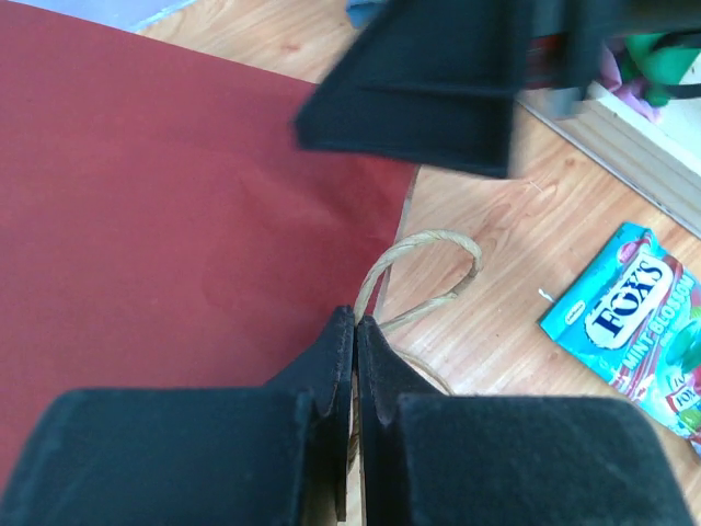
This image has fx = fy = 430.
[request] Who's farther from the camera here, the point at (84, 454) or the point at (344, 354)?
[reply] The point at (344, 354).
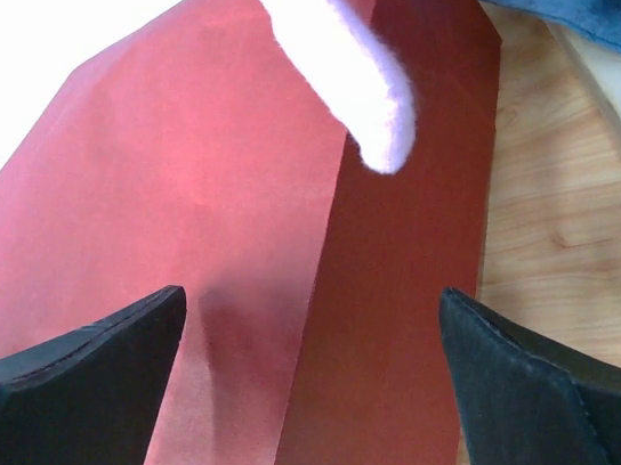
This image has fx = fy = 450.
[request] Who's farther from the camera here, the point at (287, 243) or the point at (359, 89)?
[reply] The point at (287, 243).
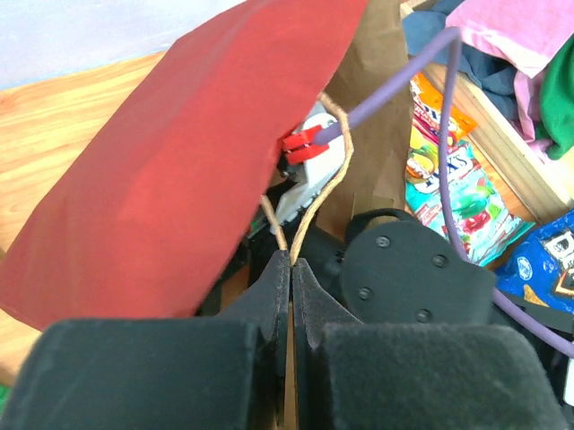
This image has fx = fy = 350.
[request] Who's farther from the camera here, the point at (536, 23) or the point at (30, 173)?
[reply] The point at (30, 173).
